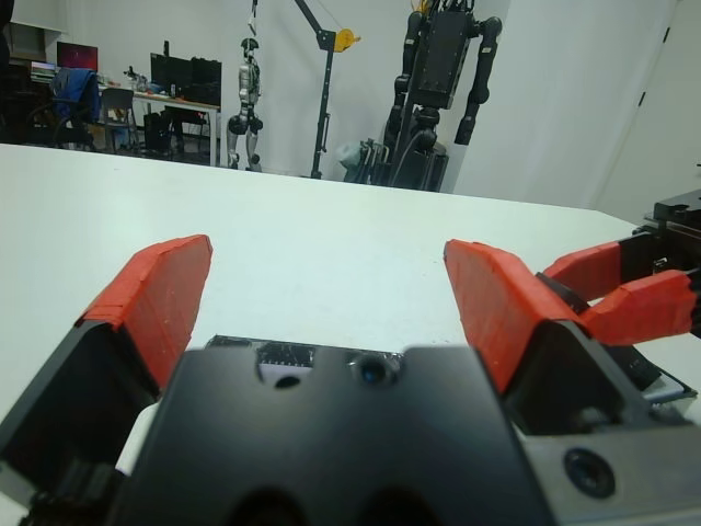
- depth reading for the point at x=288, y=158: 1.71 metres
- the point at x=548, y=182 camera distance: 1.93 metres
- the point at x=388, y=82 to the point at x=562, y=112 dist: 0.96 metres
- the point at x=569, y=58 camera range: 1.65 metres
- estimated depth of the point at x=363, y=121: 1.75 metres
